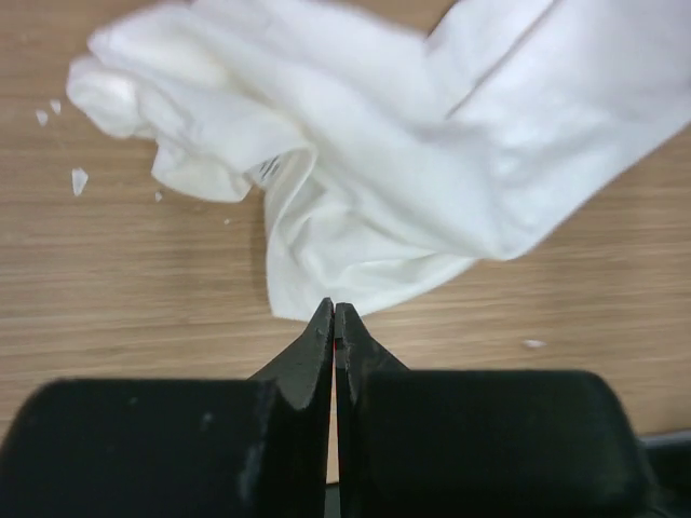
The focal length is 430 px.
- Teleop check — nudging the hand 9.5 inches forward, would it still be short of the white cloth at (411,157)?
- Nope.
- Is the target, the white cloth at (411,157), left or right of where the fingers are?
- That's right.
